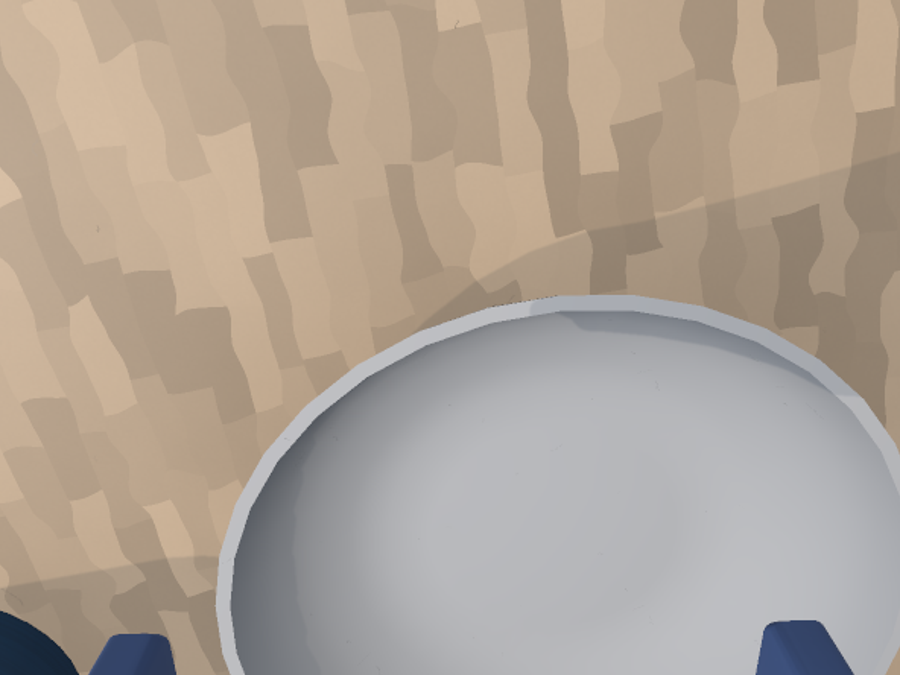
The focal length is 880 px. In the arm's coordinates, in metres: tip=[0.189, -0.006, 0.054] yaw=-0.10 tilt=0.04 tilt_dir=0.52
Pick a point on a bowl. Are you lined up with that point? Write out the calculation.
Bowl: pixel (564, 526)
Going straight down, the gripper lands at: (449, 342)
Error right in the picture ~ 0.027 m
Error up in the picture ~ -0.060 m
Picture right, in the arm's axes = (cos(yaw), sin(yaw)) = (cos(-0.10), sin(-0.10)) = (0.995, -0.100)
Picture up, in the arm's axes = (-sin(yaw), cos(yaw)) = (0.100, 0.995)
Move = error right * picture right + error up * picture up = 0.027 * (0.995, -0.100) + (-0.060) * (0.100, 0.995) = (0.021, -0.062) m
New position = tip + move = (0.189, -0.006) + (0.021, -0.062) = (0.210, -0.068) m
Distance to move = sqrt(0.021**2 + (-0.062)**2) = 0.065 m
Lined up (within 0.02 m)? 0.065 >= 0.02, so no
